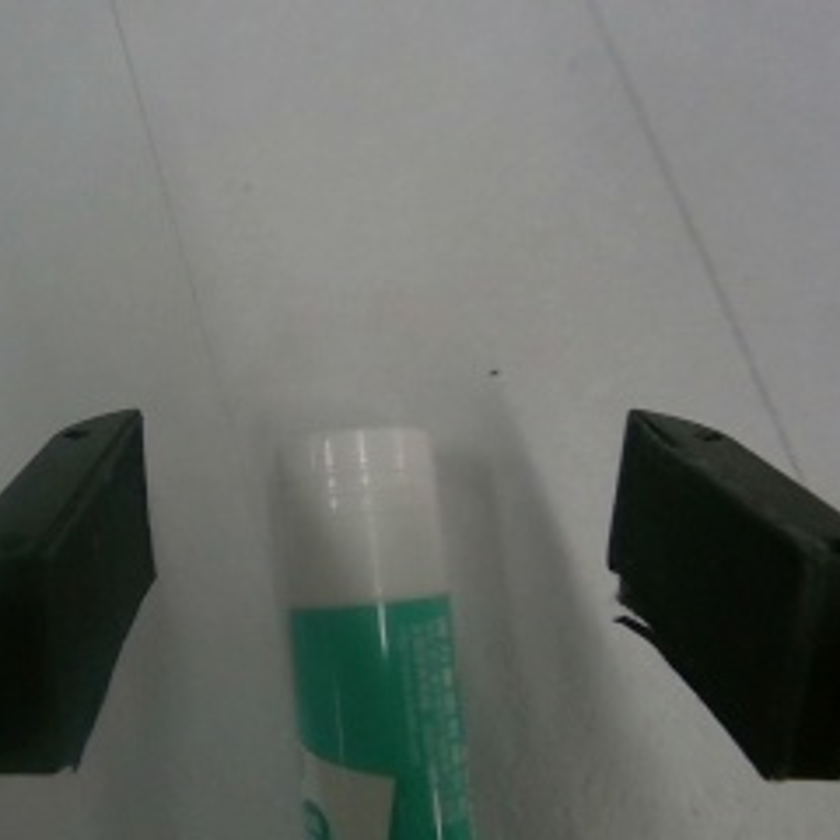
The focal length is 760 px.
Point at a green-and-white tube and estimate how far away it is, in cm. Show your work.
Position in the image: (362, 537)
Edges: (293, 644), (454, 631)
Apparent size = sqrt((454 - 293)^2 + (644 - 631)^2) = 162 px
True size: about 2.3 cm
Distance = focal length * true size / apparent size = 760 * 2.3 / 162 = 10.8 cm
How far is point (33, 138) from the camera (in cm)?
15.2
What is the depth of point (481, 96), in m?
0.145
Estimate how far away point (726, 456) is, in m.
0.082
